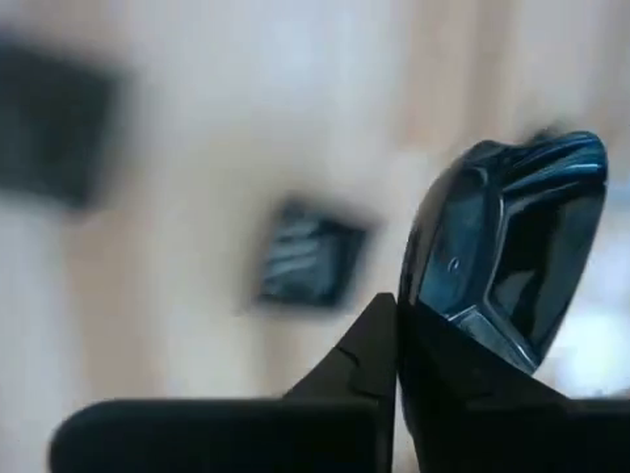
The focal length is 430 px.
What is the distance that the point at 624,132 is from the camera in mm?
319

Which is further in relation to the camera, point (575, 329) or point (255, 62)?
point (575, 329)

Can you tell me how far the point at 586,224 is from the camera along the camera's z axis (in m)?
0.136

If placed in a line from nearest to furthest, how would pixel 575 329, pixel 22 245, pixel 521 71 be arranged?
pixel 22 245
pixel 521 71
pixel 575 329

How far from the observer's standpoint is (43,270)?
0.674 feet

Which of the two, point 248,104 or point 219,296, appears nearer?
point 248,104

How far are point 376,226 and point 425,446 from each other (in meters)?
0.191

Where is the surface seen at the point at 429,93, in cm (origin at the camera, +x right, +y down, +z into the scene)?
(6.8, -8.4, 24.8)

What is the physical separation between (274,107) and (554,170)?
0.139 m

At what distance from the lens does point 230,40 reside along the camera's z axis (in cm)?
20.4

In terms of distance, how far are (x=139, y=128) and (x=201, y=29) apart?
0.053 meters

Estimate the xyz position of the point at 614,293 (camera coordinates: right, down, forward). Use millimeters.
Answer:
(282, 54, 376)

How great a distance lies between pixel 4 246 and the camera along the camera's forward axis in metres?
0.198

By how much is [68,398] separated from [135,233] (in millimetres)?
92

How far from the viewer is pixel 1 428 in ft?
0.719

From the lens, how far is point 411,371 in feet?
0.279

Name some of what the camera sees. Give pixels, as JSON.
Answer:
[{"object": "glossy black plate", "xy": [503, 245]}]

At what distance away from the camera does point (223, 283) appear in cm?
23.8
